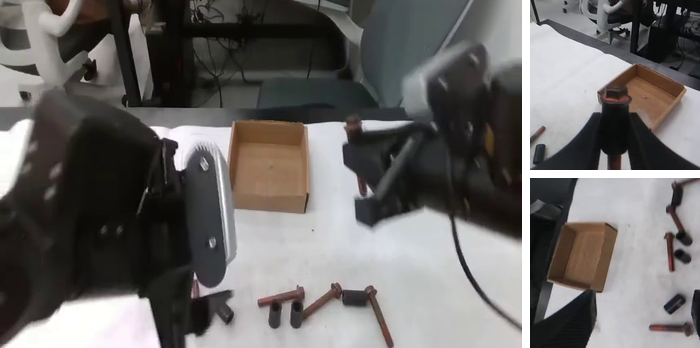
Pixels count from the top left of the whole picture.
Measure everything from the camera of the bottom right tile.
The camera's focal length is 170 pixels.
What's the minimum gripper opening that fits around the loose sleeve @ column 673, row 303, in meters?
=> 0.017 metres
What is the real-world size of the loose sleeve @ column 673, row 303 at its longest, in meters?
=> 0.038 metres
